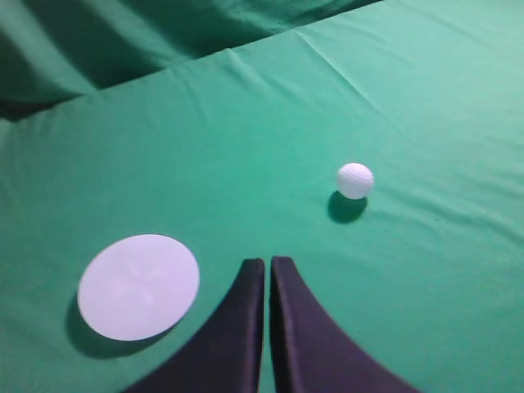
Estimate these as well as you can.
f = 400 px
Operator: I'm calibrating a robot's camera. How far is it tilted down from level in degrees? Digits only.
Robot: 48
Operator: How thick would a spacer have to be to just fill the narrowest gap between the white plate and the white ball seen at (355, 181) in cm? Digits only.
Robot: 17.1
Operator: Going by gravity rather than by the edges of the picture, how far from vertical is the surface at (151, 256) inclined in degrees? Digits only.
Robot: 84
